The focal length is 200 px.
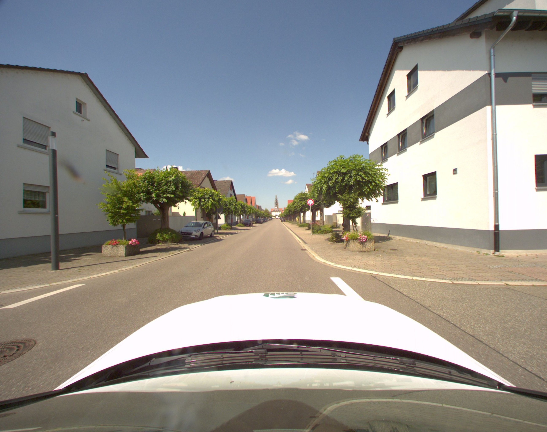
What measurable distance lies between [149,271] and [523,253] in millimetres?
12671

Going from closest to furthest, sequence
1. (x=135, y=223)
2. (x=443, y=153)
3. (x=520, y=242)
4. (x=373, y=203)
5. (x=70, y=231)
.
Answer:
1. (x=520, y=242)
2. (x=443, y=153)
3. (x=135, y=223)
4. (x=70, y=231)
5. (x=373, y=203)

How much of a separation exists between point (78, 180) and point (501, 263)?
1843 centimetres

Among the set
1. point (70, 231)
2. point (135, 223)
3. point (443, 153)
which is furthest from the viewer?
point (70, 231)

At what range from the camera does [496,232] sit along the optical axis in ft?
22.9

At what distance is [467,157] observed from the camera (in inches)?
308

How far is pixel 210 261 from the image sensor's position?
7875 millimetres

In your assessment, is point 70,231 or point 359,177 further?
point 70,231

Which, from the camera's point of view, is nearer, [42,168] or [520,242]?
[520,242]

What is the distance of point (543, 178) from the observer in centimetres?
720

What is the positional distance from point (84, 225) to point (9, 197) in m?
3.39

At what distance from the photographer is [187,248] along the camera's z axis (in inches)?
494

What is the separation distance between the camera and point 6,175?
8.18 metres

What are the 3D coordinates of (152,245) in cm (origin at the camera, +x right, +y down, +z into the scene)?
(-783, 187, 1284)

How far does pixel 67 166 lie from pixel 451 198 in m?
18.4

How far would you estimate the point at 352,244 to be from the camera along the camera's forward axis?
9020mm

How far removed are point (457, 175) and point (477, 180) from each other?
88 cm

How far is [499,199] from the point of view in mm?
7121

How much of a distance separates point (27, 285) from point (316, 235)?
633 inches

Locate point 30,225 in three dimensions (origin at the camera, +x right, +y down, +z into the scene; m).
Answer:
(-10.82, 0.46, 8.98)

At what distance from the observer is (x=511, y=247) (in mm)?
7071

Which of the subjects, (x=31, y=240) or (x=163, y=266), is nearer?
(x=163, y=266)

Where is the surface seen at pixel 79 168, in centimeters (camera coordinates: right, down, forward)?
(-1086, -249, 1125)
